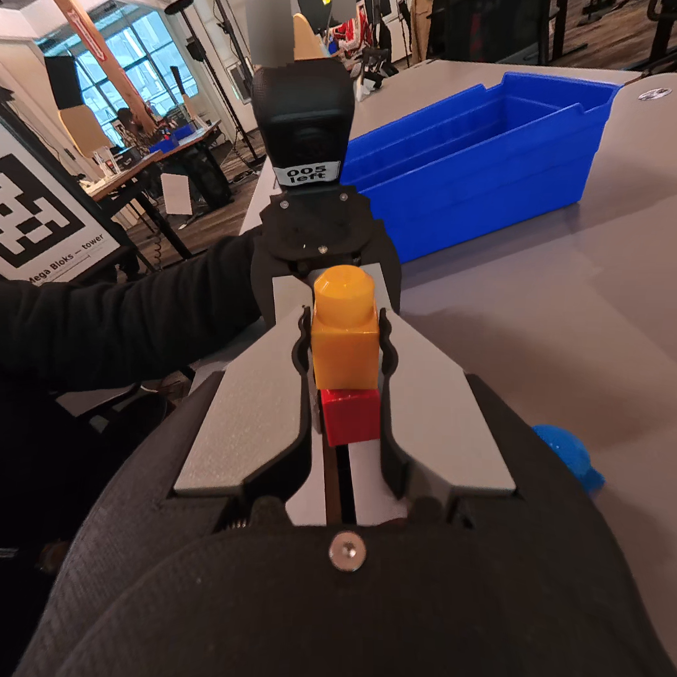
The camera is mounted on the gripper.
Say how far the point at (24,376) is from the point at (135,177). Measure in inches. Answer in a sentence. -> The point at (135,177) lies at a distance from the point at (24,376) of about 102.5 in.
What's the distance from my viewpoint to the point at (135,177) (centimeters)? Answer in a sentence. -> From the viewpoint of this photo, the point at (135,177) is 234.3 cm away.
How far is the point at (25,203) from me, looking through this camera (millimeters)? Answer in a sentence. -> The distance between the lens and the point at (25,203) is 613 mm.
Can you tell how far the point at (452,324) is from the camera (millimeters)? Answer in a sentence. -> Along the camera's viewing axis, the point at (452,324) is 278 mm out.
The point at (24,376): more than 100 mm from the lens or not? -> Yes
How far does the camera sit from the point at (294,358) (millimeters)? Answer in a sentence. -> The distance between the lens and the point at (294,358) is 100 mm.
